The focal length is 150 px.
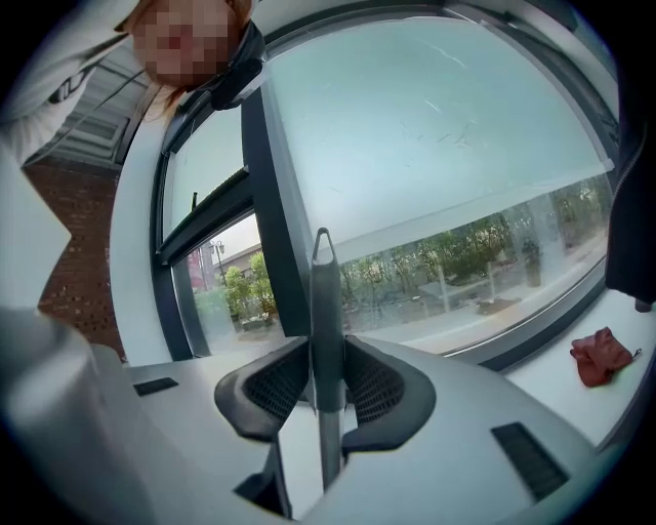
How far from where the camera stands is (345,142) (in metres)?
0.369

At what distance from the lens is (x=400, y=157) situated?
0.329 metres

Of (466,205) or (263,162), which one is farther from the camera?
(263,162)

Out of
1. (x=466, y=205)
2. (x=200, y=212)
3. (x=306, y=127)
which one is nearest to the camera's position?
(x=466, y=205)

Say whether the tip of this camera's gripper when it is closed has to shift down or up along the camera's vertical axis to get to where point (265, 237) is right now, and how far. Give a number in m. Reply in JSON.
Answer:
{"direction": "up", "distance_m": 0.101}

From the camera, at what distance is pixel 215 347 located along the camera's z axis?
1.872 ft

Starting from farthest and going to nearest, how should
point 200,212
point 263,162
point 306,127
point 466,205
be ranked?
point 200,212
point 306,127
point 263,162
point 466,205

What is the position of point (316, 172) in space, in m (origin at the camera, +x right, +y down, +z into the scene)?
(-0.036, -0.240, 0.398)

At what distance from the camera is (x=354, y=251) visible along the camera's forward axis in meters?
0.375

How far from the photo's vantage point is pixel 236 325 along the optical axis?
1.678ft

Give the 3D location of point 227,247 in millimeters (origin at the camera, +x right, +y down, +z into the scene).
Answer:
(-378, -41, 511)

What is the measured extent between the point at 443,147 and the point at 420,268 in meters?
0.322

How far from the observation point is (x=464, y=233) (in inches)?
11.56

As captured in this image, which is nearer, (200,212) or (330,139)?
(330,139)

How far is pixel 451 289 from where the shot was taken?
1.013 ft

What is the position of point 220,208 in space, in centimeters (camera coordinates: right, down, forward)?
(-35.7, -16.5, 43.7)

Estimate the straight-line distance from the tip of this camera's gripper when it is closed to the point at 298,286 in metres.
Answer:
0.212

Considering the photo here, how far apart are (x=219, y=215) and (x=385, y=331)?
613 mm

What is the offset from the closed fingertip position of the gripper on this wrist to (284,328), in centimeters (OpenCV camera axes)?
(-9.1, 10.1, 21.0)

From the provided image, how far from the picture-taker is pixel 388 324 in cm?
35.6

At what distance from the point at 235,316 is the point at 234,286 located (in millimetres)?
117

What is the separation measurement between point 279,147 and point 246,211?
0.223 meters

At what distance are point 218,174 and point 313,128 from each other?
386 mm

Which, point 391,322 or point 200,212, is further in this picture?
point 200,212

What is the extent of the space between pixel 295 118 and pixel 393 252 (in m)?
0.539

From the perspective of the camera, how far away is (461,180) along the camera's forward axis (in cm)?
28.5

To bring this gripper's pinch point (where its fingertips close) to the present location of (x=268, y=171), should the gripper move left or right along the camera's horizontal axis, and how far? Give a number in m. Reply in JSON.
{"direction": "left", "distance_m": 0.145}
